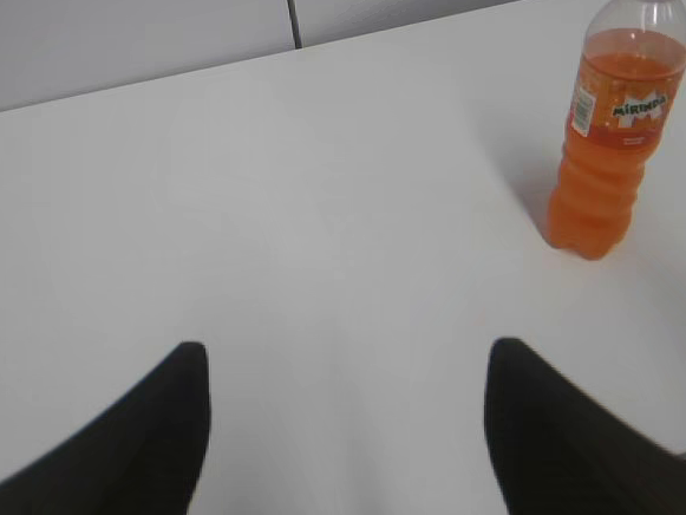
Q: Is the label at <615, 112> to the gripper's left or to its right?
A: right
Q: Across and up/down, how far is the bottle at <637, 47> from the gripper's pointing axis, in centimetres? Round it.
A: right: 17 and up: 4
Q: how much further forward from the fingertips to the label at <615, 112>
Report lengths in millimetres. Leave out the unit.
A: 266
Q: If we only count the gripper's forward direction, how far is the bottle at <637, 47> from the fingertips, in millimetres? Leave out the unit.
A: 257
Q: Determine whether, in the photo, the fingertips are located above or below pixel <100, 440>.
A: above
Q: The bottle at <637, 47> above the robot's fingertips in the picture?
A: yes
